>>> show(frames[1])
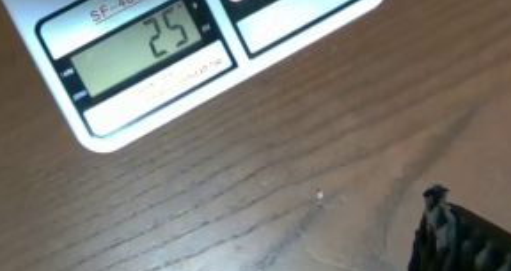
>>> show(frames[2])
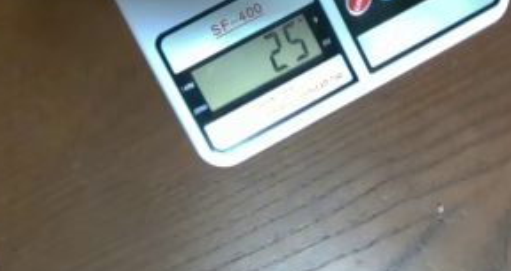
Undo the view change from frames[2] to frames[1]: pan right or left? left
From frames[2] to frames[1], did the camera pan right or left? right
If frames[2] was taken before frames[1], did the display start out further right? yes
